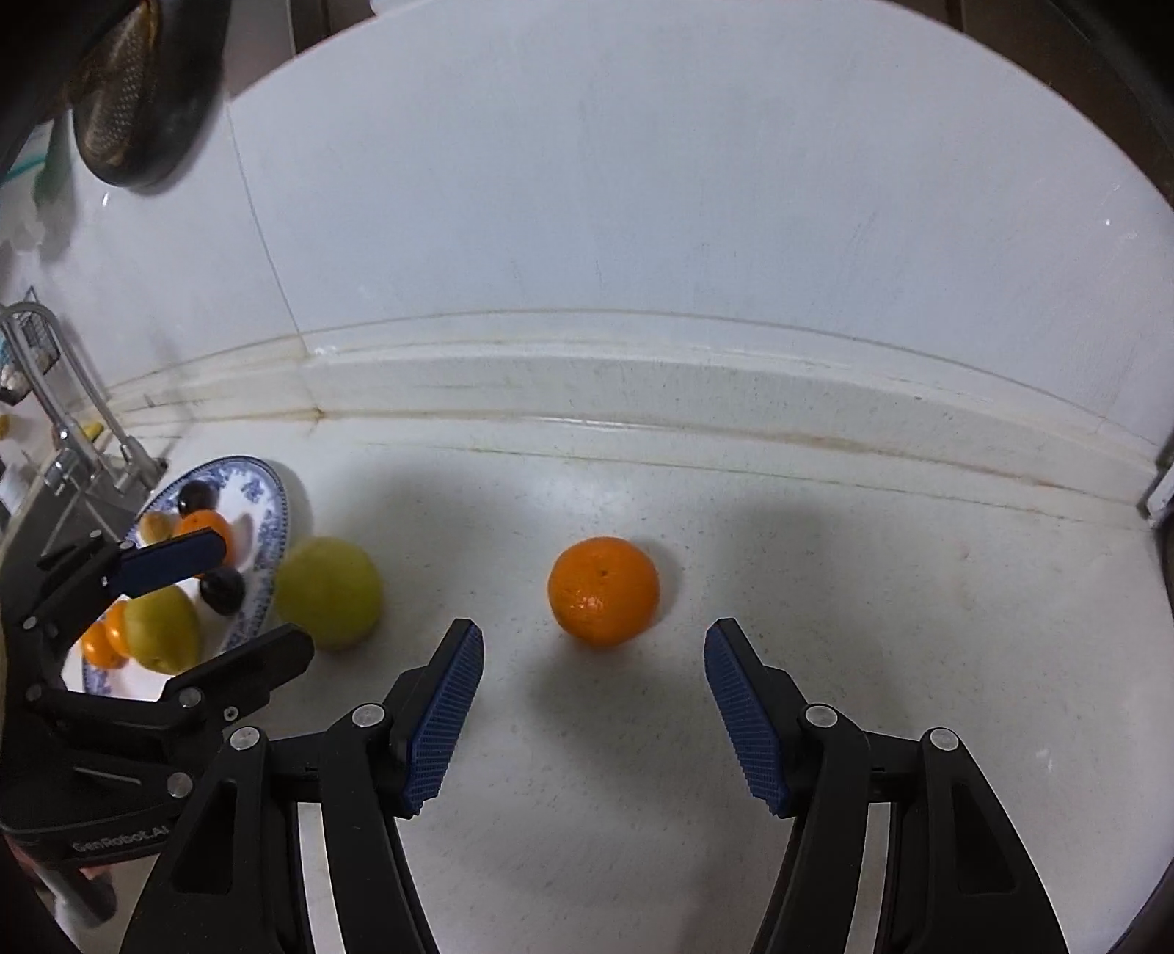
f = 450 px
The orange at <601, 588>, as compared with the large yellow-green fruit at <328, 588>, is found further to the right in the image.
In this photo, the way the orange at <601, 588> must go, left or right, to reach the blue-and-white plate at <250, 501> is left.
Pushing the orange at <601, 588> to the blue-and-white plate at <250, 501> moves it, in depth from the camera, farther
